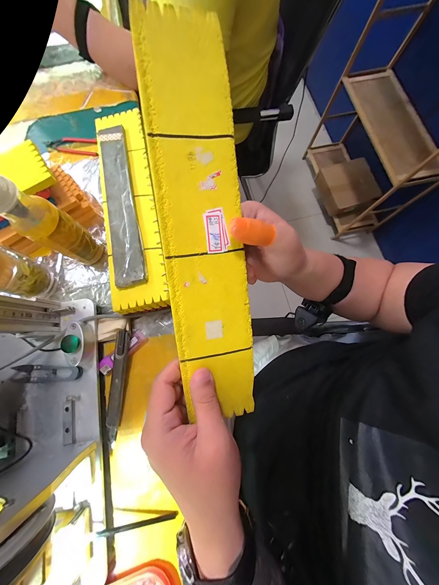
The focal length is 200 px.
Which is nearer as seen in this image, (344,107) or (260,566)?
(260,566)

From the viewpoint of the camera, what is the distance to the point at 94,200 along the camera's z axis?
374 millimetres

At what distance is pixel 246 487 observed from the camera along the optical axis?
27.5cm

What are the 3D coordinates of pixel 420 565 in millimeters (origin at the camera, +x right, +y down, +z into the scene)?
(140, 191, 148)

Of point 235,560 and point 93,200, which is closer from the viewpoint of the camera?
point 235,560

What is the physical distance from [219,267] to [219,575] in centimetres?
23.9

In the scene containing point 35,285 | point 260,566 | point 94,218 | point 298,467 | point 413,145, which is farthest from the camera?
point 413,145

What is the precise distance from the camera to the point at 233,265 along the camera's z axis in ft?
0.615

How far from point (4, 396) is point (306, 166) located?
1786mm

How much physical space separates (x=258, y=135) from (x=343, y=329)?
2.392 feet

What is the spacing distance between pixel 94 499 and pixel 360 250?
1.485 meters

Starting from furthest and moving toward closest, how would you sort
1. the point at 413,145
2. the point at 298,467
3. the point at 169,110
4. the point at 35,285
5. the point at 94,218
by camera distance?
1. the point at 413,145
2. the point at 94,218
3. the point at 35,285
4. the point at 298,467
5. the point at 169,110

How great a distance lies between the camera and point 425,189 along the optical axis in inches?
35.32

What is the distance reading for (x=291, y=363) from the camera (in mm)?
370

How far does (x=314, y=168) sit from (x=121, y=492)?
168.8cm

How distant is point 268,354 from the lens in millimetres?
446

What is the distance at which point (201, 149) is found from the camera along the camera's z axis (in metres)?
0.166

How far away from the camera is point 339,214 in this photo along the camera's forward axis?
45.23 inches

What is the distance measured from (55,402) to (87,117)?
21.62 inches

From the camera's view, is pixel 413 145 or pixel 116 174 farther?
pixel 413 145

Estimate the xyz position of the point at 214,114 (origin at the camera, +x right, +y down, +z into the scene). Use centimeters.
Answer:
(-0.5, -14.9, 16.6)

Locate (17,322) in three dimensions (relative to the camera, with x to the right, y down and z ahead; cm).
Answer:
(-24.0, 3.5, 23.2)

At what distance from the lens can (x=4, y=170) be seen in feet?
0.885
